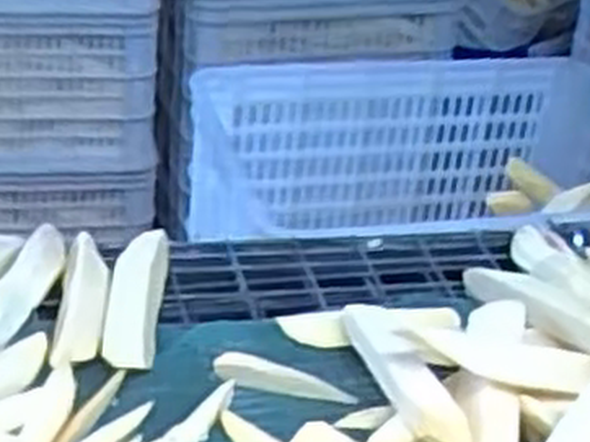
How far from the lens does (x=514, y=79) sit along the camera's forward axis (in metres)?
1.337

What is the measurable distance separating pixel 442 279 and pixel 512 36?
40.31 inches

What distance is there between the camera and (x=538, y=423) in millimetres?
755

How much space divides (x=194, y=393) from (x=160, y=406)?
26 millimetres

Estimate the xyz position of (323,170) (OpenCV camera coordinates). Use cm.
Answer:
(3.4, -6.1, 141.0)

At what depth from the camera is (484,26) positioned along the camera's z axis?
74.58 inches

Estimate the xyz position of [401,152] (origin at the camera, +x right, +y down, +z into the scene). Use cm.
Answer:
(12.8, -8.2, 140.6)

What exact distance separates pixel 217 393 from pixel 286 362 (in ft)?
0.250

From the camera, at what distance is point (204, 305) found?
928mm

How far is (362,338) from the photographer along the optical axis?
0.820m

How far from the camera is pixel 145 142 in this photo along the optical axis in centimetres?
192.3

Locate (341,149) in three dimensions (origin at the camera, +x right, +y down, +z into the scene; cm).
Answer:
(5.6, -8.6, 140.1)

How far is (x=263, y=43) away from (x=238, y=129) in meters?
0.630

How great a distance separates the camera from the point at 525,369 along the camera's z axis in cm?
77.8

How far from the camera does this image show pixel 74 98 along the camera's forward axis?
1.867 metres

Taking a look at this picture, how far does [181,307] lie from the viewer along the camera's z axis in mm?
922

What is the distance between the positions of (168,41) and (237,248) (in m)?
1.090
